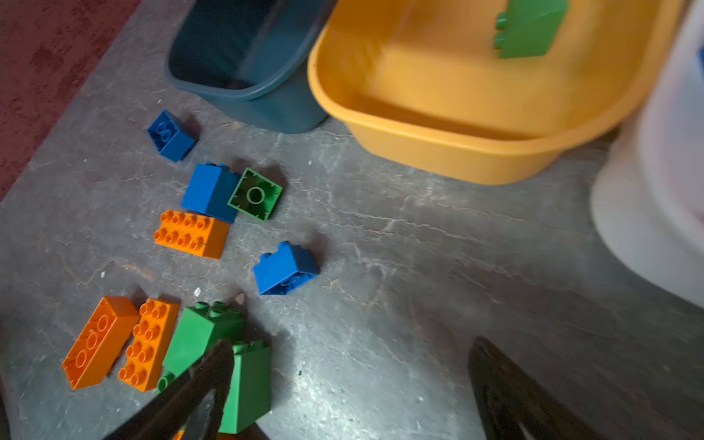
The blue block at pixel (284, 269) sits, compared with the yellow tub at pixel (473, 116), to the left in the photo.
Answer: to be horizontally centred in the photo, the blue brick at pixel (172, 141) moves right.
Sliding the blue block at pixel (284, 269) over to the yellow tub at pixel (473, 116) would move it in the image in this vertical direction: up.
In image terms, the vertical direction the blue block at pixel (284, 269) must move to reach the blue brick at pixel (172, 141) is up.
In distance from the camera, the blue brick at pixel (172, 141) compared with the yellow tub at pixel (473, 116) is farther.
